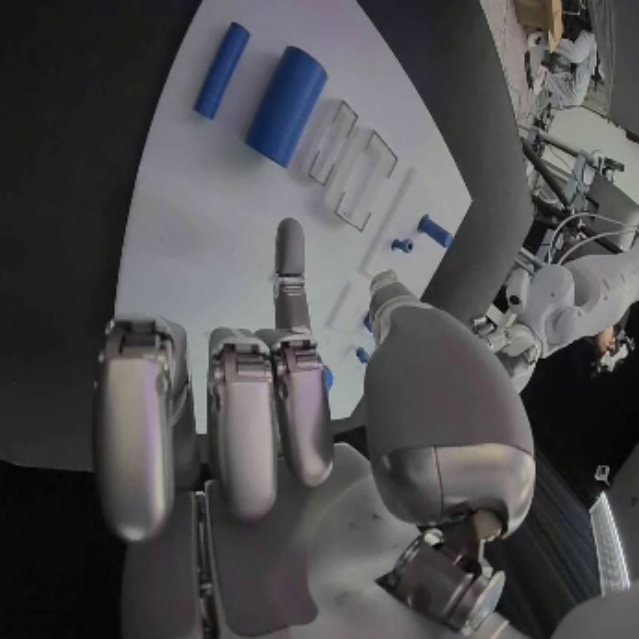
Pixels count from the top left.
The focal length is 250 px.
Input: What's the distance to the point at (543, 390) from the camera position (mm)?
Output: 1833
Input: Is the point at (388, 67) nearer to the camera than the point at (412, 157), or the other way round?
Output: point at (388, 67)
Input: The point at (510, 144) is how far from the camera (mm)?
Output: 314
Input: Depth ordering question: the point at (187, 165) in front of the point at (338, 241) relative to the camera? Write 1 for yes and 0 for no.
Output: 1
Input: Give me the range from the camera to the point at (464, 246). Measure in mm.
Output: 380
